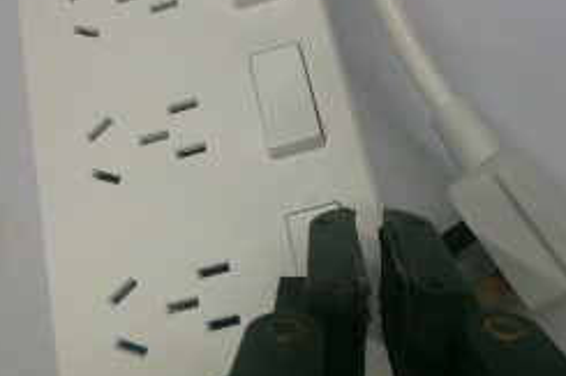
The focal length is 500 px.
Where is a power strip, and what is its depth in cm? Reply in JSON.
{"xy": [199, 148], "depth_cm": 12.9}
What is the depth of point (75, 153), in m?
0.133
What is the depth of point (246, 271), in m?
0.119
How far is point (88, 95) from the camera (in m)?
0.135
